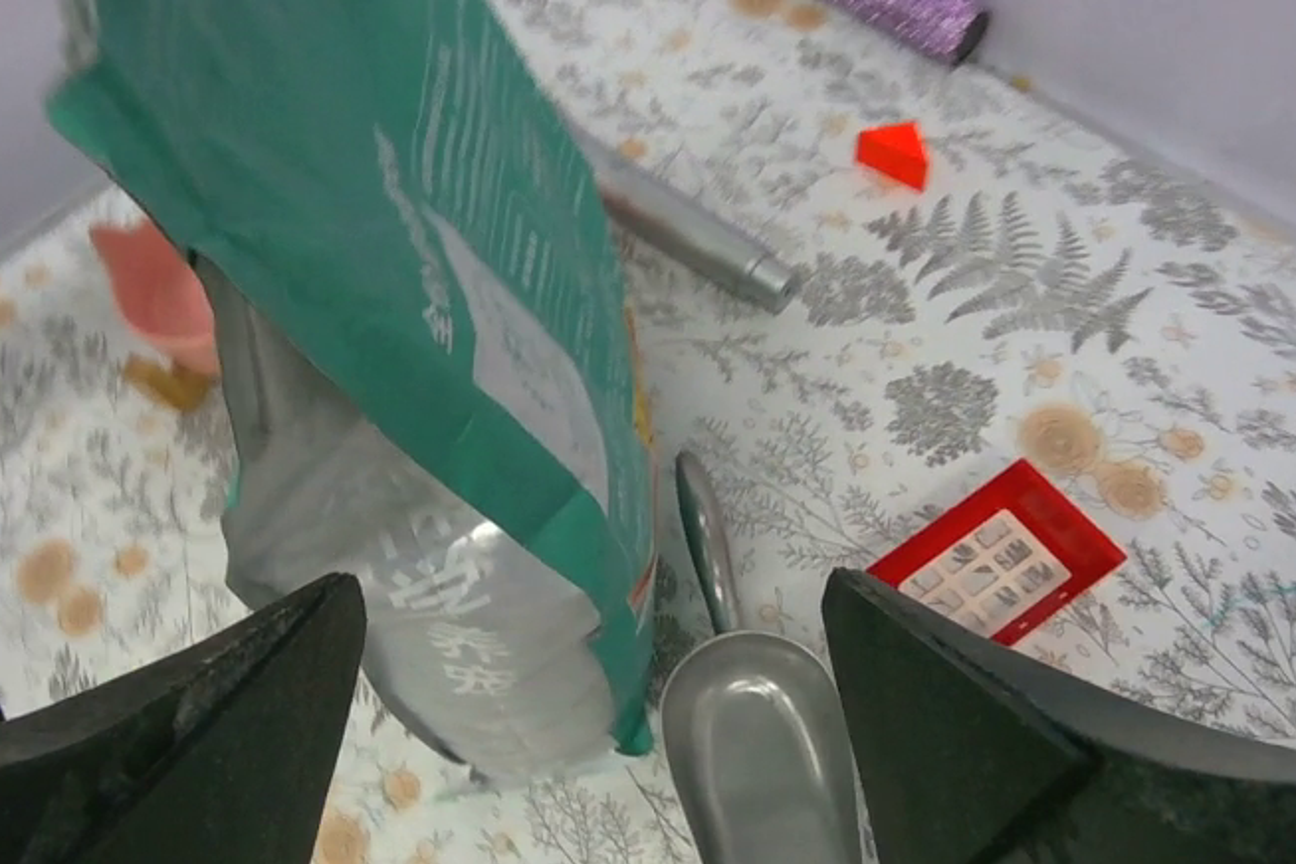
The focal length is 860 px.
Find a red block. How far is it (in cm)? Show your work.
Pixel: (888, 147)
Edge pixels: (864, 164), (926, 153)
Span in pixels = sqrt((926 - 864)^2 + (164 - 153)^2) = 63 px
True span ≈ 3.7 cm
Distance from the camera = focal length * true span / span in pixels = 860 * 3.7 / 63 = 50.5 cm
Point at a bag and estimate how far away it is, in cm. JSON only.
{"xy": [327, 133], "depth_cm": 14.5}
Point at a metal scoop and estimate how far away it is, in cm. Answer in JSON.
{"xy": [748, 708], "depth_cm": 41.1}
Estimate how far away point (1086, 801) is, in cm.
7.1
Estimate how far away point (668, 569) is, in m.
0.445
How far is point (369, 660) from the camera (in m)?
0.242
